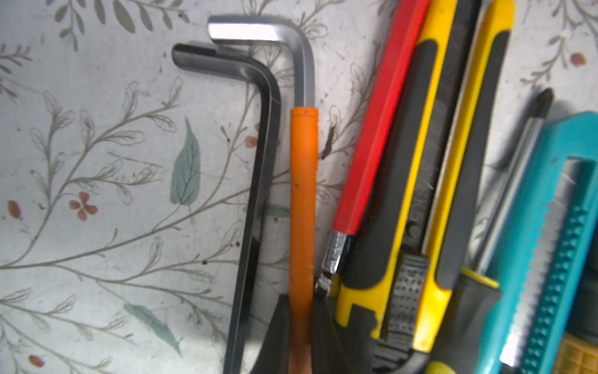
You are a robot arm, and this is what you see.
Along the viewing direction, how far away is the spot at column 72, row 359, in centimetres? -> about 10.4 centimetres
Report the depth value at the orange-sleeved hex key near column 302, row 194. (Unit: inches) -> about 3.3 inches
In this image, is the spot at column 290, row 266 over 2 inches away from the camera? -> yes
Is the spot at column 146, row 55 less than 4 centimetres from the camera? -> no
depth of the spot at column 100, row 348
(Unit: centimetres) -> about 10.3 centimetres
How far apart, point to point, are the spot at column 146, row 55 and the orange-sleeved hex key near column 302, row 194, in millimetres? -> about 86 millimetres
